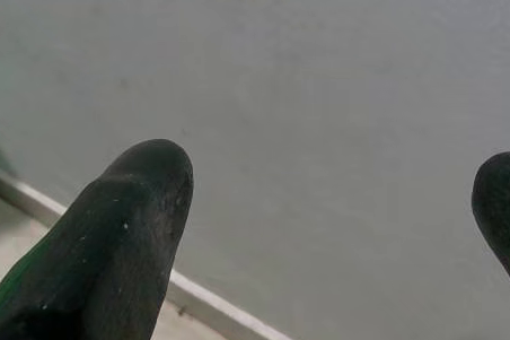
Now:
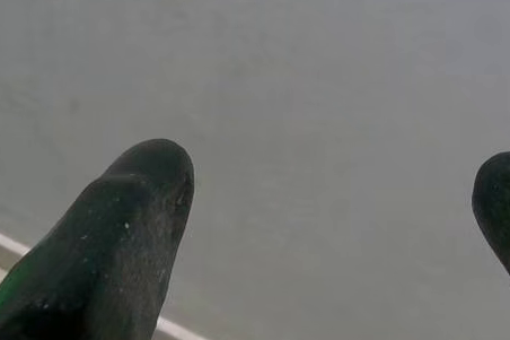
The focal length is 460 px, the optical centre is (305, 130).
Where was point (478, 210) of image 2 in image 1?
on the gripper
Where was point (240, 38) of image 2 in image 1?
[295, 24]
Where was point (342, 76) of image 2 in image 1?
[403, 68]
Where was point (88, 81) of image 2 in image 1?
[136, 61]
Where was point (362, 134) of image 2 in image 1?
[421, 130]
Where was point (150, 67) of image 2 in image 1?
[199, 49]
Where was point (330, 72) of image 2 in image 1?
[390, 64]
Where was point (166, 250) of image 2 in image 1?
on the gripper
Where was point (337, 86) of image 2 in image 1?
[398, 78]
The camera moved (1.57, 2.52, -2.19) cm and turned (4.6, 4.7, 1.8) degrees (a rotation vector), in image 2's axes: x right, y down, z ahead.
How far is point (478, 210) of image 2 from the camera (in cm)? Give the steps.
Match in image 1: it moves with the camera, so can't triangulate
Depth ~ 10.2 cm
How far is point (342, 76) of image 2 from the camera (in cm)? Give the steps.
Match in image 1: (403, 68)
Lens distortion: small
With the camera's turn undone = (403, 68) rotated by (-4.6, -4.7, -1.8) degrees = (362, 103)
Disparity in y = 103 - 76 = 27 px
Pixels from centre = 103 - 130 = -27 px
Depth = (focal length * move down - pixels from centre * move ahead) / disparity = (460 * 2.52 - (-27) * (-2.19)) / 27 = (1159.2 - 59.13) / 27 = 1100.07 / 27 = 40.7 cm
